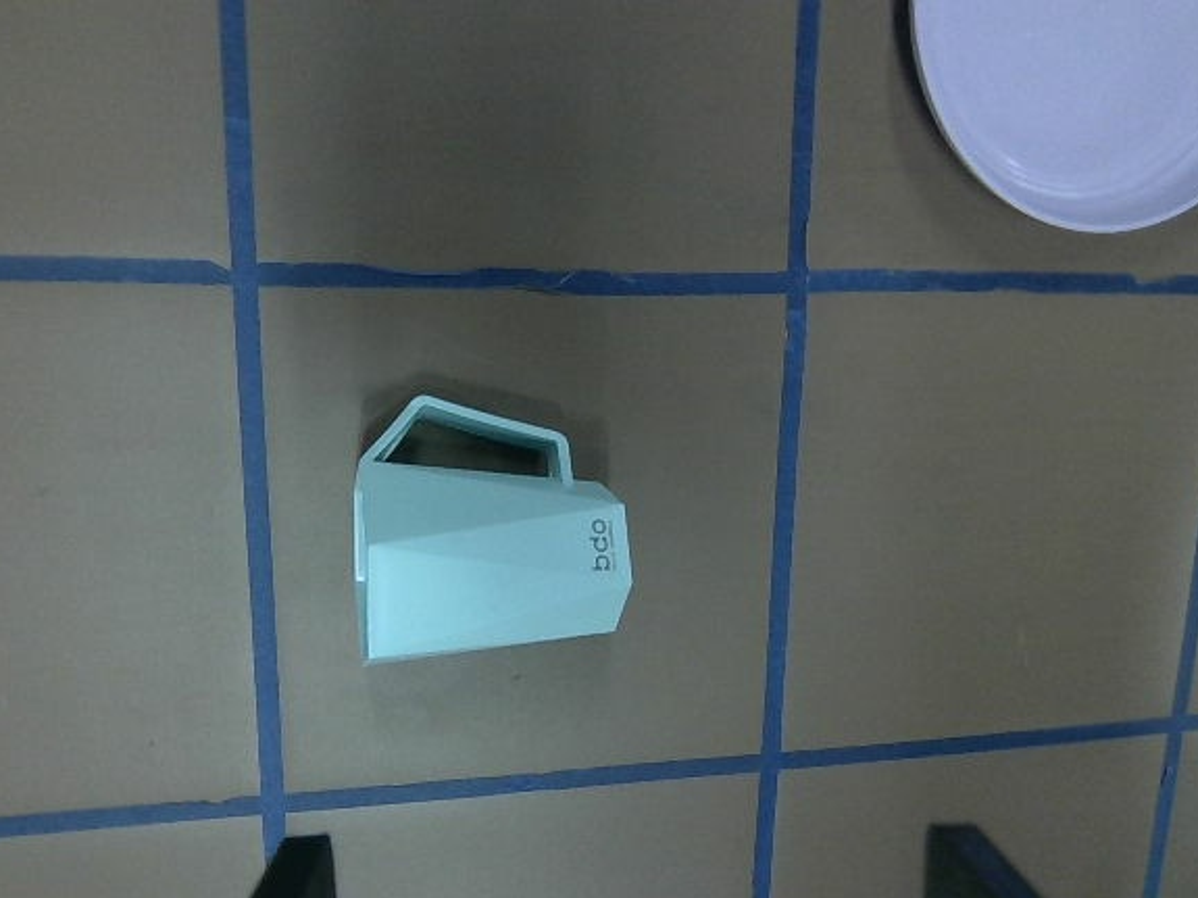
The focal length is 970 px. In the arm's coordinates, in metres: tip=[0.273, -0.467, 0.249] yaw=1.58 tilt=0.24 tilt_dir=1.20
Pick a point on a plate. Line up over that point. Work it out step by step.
Plate: at (1069, 103)
Where the gripper would land: (461, 551)
Gap right in the picture ≈ 0.295 m
Gap up in the picture ≈ 0.174 m
Picture right, in the arm's axes = (cos(yaw), sin(yaw)) = (cos(1.58), sin(1.58)) = (-0.009, 1.000)
Picture up, in the arm's axes = (-sin(yaw), cos(yaw)) = (-1.000, -0.009)
Move = gap right * picture right + gap up * picture up = 0.295 * (-0.009, 1.000) + 0.174 * (-1.000, -0.009) = (-0.177, 0.293) m
Goal = tip + move = (0.273, -0.467) + (-0.177, 0.293) = (0.096, -0.174) m
Distance to move = sqrt((-0.177)^2 + 0.293^2) = 0.342 m
Already lined up (within 0.02 m)? 0.342 >= 0.02, so no
